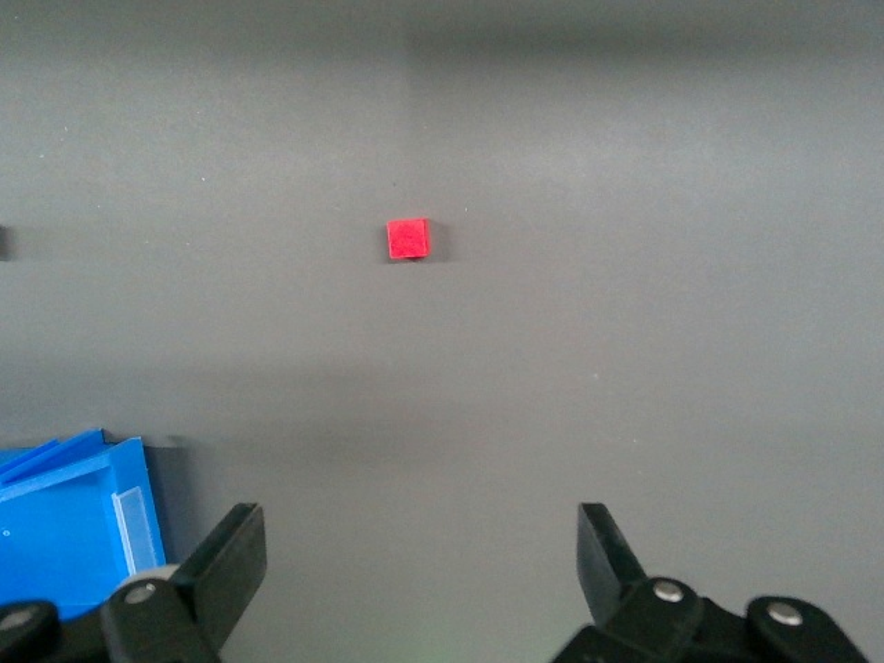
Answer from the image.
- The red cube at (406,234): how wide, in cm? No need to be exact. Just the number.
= 4
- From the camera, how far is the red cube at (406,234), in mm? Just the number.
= 527
